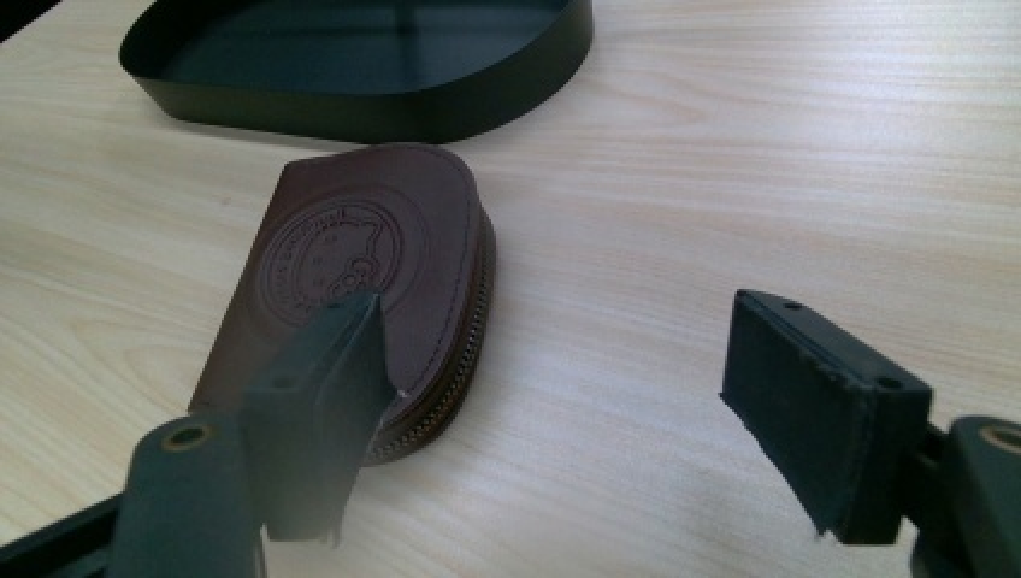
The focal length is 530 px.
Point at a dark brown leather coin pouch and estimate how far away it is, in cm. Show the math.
Pixel: (376, 225)
Opposite edges: (250, 257), (483, 335)
Size in pixels = sqrt((483 - 250)**2 + (335 - 257)**2) = 246 px
Real size ~ 8.5 cm
Depth = focal length * real size / size in pixels = 530 * 8.5 / 246 = 18.3 cm
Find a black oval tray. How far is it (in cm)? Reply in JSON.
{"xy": [362, 71], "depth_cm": 28.9}
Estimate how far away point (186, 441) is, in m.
0.062
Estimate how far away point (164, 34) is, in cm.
34.7
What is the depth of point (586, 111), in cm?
22.9
